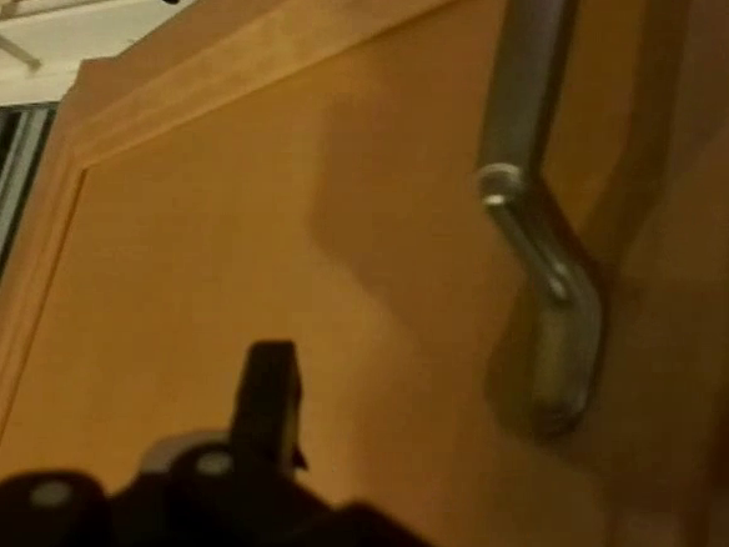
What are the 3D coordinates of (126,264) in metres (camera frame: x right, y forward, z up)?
(-0.104, 0.402, 0.004)

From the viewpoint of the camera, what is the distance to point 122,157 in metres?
0.446

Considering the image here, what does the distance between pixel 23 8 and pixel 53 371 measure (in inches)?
37.85

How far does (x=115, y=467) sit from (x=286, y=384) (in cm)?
23.1

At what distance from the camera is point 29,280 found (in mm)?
469

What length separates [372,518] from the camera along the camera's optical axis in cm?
9.6

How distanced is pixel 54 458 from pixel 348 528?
333mm

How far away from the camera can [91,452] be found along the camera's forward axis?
1.216 feet

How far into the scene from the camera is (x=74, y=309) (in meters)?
0.433

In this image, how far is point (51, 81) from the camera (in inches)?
50.66

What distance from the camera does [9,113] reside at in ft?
4.427

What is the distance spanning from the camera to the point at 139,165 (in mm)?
425

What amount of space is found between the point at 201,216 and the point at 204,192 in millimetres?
10

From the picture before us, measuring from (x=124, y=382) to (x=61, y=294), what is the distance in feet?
0.341

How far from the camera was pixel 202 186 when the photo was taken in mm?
366

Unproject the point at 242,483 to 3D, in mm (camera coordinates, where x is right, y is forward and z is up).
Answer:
(-15, 111, -26)

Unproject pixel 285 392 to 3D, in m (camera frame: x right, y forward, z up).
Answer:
(-0.012, 0.137, -0.018)

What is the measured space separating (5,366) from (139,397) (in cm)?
14.0
